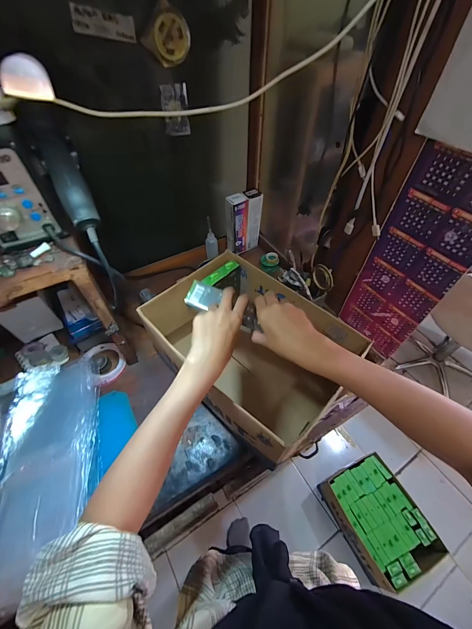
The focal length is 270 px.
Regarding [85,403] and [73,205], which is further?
[85,403]

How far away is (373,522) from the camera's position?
0.915 meters

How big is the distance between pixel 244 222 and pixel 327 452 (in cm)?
107.1

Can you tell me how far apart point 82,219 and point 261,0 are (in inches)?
20.74

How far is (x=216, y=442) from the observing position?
1.693 ft

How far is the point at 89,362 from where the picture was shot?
0.591 meters

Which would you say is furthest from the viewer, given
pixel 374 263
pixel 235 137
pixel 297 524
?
pixel 297 524

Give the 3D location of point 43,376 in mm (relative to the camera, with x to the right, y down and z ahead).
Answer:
(-407, 131, 571)

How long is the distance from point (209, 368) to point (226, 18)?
636mm

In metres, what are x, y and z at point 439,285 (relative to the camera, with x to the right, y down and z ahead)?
(0.324, -0.046, 0.430)

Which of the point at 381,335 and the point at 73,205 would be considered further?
the point at 381,335

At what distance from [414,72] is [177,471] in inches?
26.42

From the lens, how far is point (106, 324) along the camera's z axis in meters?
0.489

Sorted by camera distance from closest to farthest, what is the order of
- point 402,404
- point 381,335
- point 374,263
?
point 402,404 → point 374,263 → point 381,335

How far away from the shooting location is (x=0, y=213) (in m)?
0.352

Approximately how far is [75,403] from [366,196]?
0.656 metres

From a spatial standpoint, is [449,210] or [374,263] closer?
[449,210]

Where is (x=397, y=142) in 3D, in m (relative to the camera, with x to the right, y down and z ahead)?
(0.222, -0.237, 0.372)

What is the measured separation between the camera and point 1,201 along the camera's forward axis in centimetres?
35.2

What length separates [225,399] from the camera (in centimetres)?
39.0

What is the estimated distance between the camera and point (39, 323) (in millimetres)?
613

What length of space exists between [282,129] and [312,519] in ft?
4.420

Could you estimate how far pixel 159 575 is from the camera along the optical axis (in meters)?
0.925
